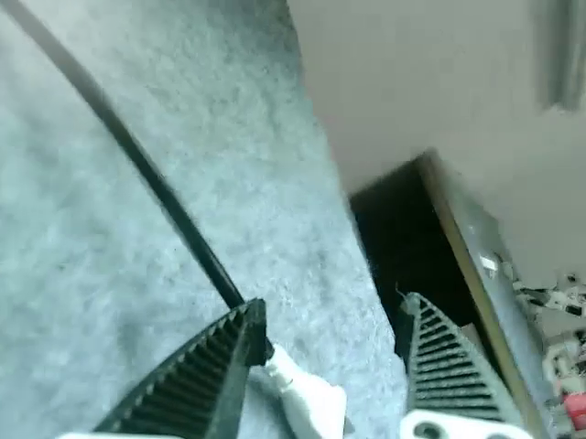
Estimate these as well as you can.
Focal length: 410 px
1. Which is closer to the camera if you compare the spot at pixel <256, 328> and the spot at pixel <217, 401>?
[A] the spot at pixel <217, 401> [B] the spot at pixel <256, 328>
[A]
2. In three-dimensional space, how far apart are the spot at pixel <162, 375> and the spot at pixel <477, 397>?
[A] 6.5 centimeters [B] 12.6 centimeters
[A]
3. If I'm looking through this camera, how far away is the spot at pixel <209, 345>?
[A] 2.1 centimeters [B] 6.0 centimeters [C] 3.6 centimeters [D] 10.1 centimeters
[D]
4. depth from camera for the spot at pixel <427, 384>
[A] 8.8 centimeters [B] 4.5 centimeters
[A]
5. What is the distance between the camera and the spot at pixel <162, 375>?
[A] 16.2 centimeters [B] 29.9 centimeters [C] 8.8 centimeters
[C]
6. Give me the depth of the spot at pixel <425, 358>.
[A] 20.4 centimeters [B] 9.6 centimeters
[B]
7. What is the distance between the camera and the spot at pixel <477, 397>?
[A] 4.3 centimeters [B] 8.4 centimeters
[B]
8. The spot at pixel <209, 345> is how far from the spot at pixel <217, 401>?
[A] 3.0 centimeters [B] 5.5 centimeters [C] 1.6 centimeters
[C]
